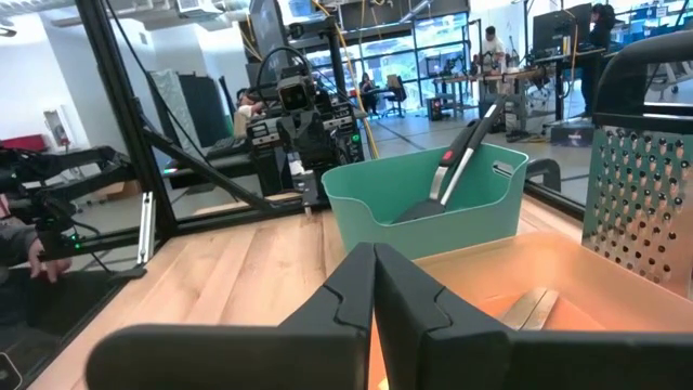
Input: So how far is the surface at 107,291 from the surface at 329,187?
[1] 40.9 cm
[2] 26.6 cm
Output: [1]
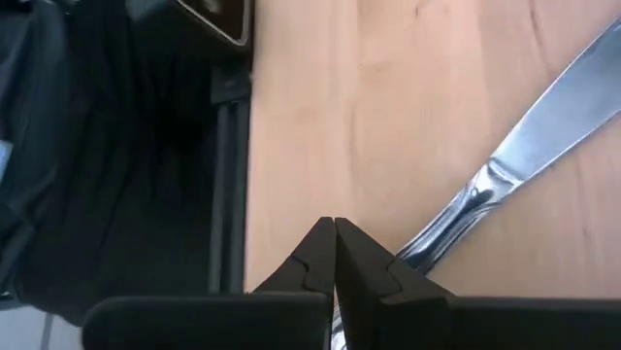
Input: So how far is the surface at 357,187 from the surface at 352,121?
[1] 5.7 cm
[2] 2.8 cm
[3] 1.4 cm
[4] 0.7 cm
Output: [2]
